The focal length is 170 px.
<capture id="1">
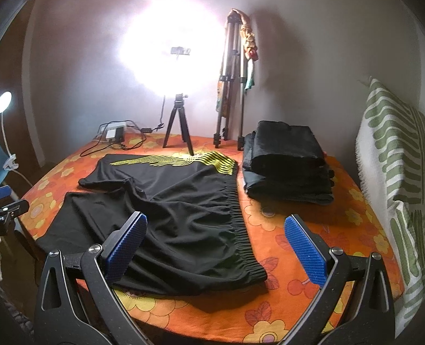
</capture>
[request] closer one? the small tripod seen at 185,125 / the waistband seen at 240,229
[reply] the waistband
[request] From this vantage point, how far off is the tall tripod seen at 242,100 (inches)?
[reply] 19.9 inches
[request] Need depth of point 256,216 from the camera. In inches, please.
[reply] 13.2 inches
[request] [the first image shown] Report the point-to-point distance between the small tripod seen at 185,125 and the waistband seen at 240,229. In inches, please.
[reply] 14.5 inches
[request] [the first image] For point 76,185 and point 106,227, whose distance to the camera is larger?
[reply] point 76,185
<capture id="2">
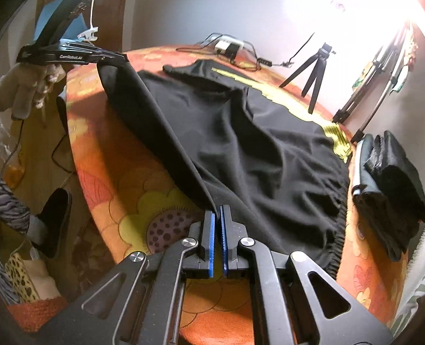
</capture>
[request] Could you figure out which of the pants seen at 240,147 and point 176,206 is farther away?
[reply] the pants seen at 240,147
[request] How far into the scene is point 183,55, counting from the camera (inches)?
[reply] 17.3 inches
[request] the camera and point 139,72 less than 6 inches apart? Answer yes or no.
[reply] no
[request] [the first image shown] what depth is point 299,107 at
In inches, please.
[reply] 21.4 inches
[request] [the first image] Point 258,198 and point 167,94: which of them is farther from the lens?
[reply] point 167,94
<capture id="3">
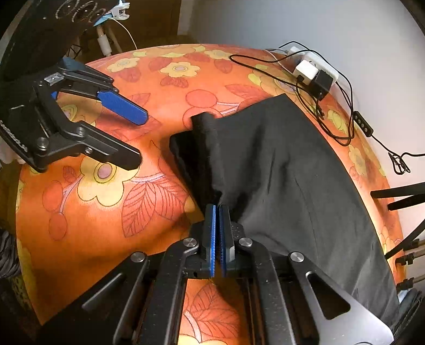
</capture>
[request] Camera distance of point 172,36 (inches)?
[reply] 43.9 inches
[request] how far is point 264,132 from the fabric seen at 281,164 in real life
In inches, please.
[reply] 1.7 inches
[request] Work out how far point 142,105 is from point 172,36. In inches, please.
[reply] 59.9 inches
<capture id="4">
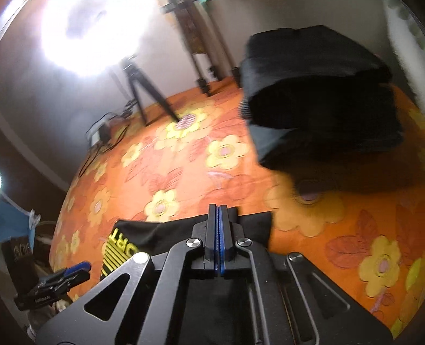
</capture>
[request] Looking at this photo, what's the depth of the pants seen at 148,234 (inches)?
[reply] 7.8 inches
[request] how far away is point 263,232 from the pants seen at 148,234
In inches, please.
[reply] 5.6 inches
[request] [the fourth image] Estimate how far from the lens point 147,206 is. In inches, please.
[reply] 10.2 inches
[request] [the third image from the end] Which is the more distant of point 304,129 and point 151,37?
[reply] point 151,37
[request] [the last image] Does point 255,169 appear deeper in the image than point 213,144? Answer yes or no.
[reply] no
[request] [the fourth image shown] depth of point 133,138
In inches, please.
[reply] 16.9 inches
